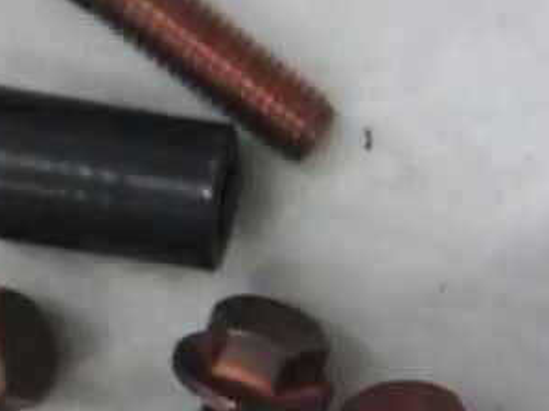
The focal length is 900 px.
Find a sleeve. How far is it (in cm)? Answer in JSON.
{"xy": [72, 174], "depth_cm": 9.8}
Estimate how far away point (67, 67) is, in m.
0.107
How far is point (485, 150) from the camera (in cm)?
11.1
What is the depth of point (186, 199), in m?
0.099
